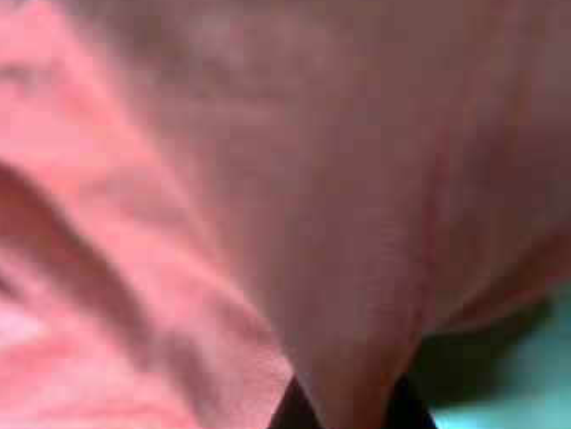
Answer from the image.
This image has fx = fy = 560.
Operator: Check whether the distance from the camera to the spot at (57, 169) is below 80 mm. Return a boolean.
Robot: False
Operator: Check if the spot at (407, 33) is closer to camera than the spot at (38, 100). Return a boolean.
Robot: True
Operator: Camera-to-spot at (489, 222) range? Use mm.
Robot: 144 mm.
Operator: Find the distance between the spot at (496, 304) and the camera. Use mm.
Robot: 153 mm.
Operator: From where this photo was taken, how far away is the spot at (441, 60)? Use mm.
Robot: 137 mm.
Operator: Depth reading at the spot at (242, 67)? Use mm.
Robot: 153 mm.
